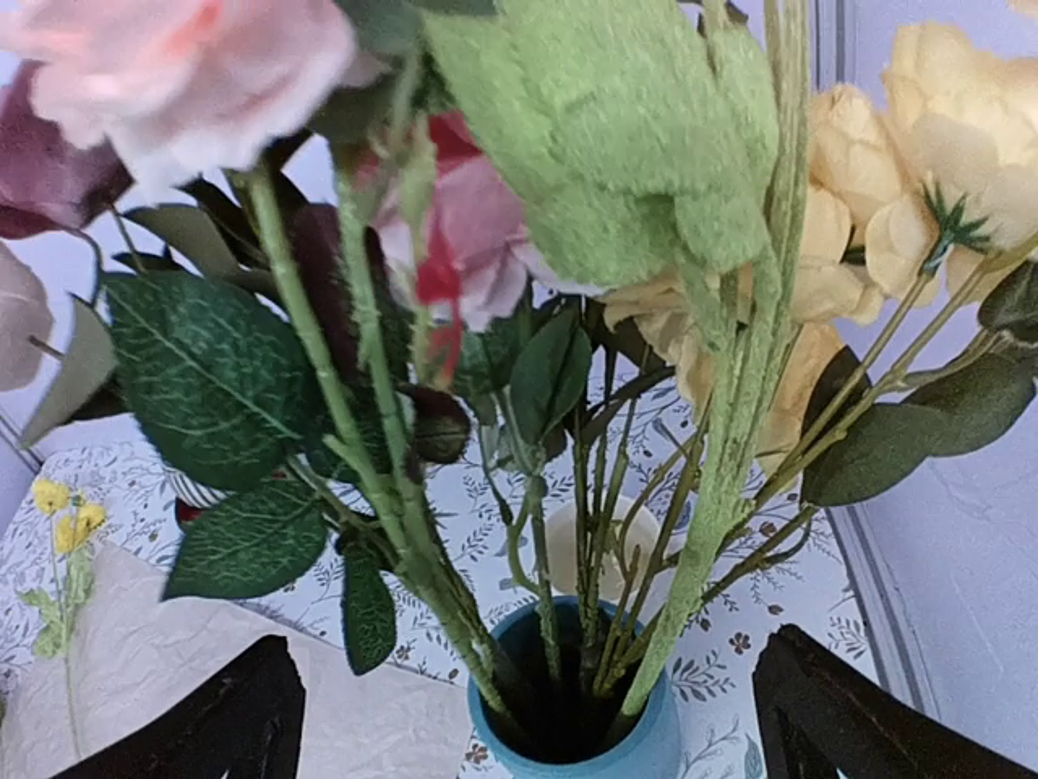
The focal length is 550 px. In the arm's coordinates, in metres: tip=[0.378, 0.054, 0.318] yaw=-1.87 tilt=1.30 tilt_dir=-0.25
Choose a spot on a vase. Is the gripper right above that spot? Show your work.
Vase: pixel (654, 737)
Spot straight below the gripper: (582, 758)
Offset right in the image ≈ 0.026 m
Offset up in the image ≈ 0.009 m
Image right, in the arm's axes = (cos(yaw), sin(yaw)) = (cos(-1.87), sin(-1.87)) = (-0.295, -0.956)
Image up, in the arm's axes = (-sin(yaw), cos(yaw)) = (0.956, -0.295)
Move = offset right × image right + offset up × image up = 0.026 × (-0.295, -0.956) + 0.009 × (0.956, -0.295) = (0.001, -0.028) m
Goal = tip + move = (0.378, 0.054) + (0.001, -0.028) = (0.379, 0.026) m
Length of the move = √(0.001² + (-0.028)²) = 0.028 m
Lined up (within 0.02 m)? 0.028 ≥ 0.02, so no
